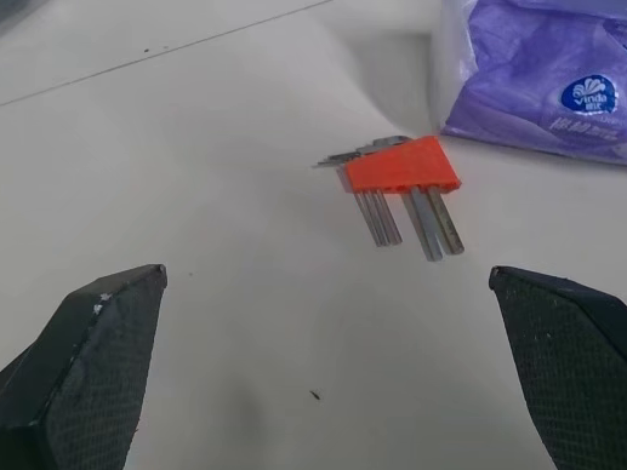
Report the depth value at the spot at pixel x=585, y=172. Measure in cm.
That's 24.6cm.

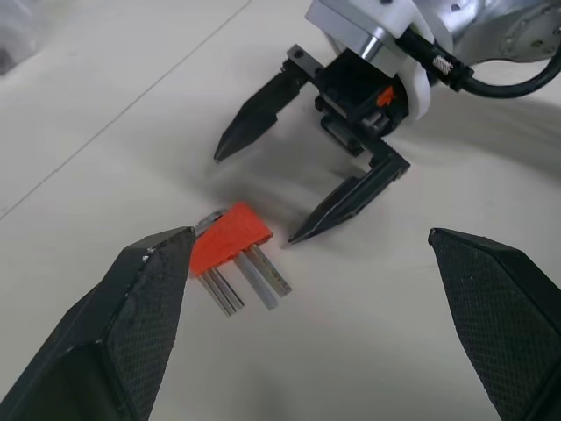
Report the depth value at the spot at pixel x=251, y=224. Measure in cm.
That's 20.4cm.

